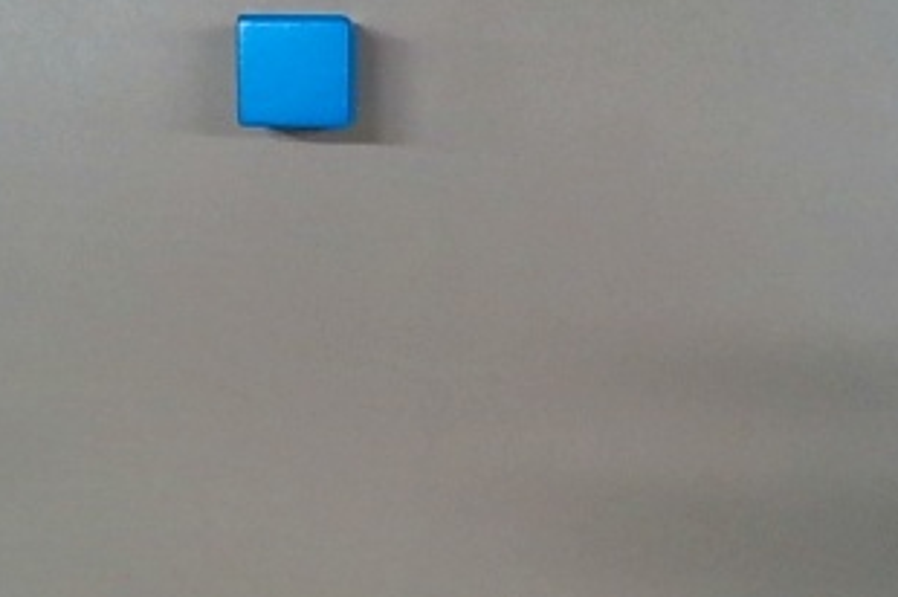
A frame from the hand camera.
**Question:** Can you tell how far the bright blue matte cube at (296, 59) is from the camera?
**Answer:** I'd estimate 50 centimetres.

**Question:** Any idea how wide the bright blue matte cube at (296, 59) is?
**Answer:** It measures about 5 centimetres.

